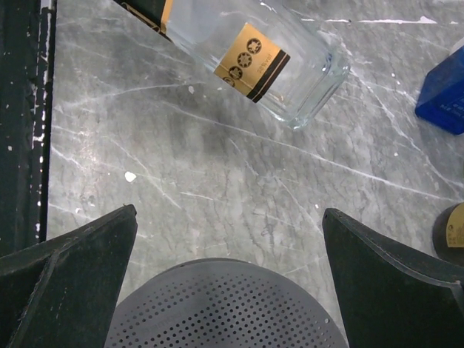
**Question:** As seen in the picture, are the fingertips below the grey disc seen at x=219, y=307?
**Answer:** no

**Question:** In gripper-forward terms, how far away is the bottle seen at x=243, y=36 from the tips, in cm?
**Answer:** ~12.0 cm

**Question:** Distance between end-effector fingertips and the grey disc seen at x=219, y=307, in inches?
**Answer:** ~4.1 in

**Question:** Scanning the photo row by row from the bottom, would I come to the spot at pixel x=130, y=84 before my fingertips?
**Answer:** no

